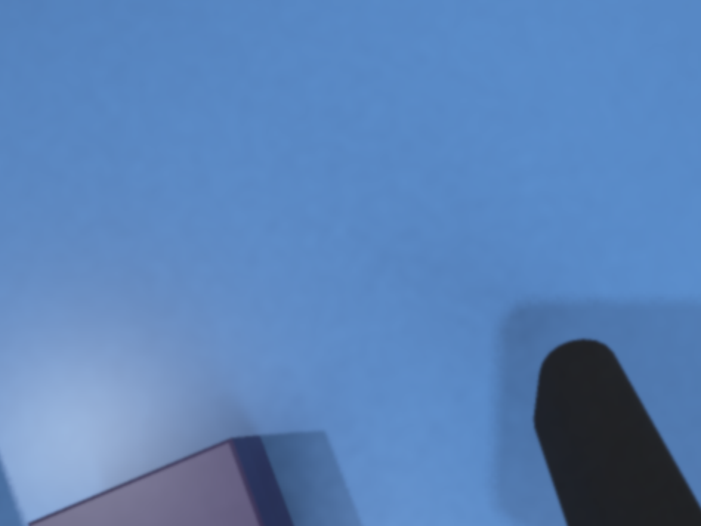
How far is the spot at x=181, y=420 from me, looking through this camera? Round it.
In camera coordinates, the spot at x=181, y=420 has a depth of 5 inches.
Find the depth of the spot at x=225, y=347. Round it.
From the lens, the spot at x=225, y=347 is about 5 inches away.
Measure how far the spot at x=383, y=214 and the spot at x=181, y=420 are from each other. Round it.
The 3D distance between the spot at x=383, y=214 and the spot at x=181, y=420 comes to 2 inches.
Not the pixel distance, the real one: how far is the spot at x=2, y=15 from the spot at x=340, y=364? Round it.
In the real scene, the spot at x=2, y=15 and the spot at x=340, y=364 are separated by 4 inches, point to point.
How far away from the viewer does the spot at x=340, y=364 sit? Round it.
The spot at x=340, y=364 lies at roughly 5 inches from the camera.
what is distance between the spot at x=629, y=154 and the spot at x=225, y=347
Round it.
Straight-line distance, the spot at x=629, y=154 to the spot at x=225, y=347: 3 inches.
